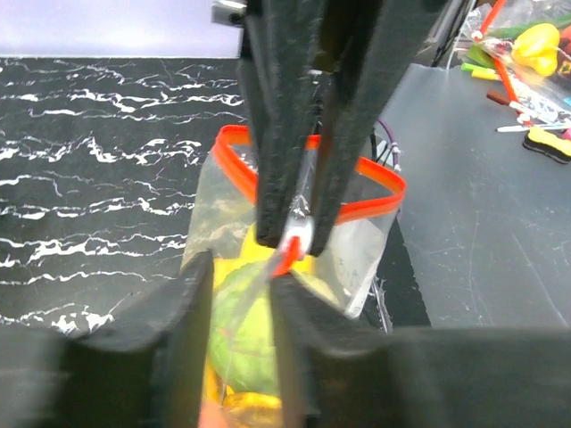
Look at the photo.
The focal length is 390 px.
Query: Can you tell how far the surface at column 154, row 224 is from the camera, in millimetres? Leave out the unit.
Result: 477
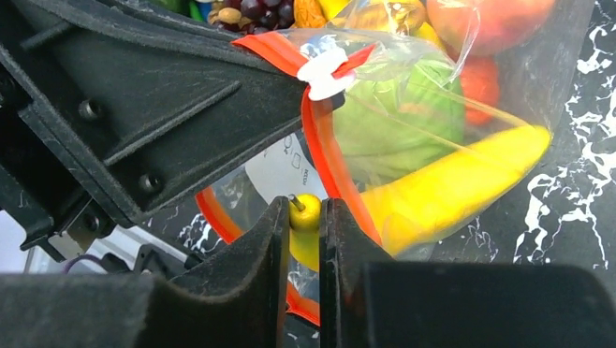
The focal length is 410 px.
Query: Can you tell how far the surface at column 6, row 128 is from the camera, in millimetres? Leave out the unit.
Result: 119
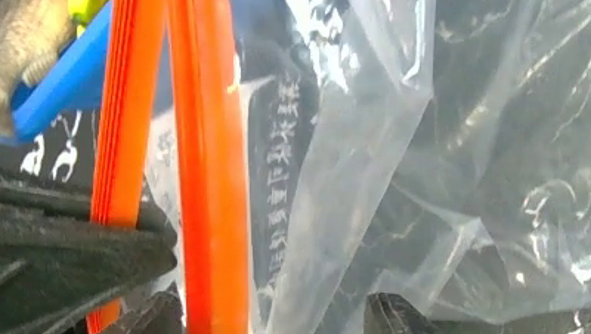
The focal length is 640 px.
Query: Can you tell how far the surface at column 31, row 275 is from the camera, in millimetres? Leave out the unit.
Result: 153
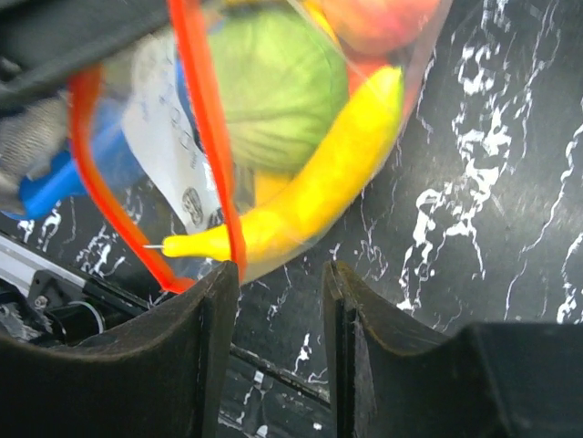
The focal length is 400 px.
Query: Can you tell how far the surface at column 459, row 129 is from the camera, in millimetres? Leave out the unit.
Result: 348
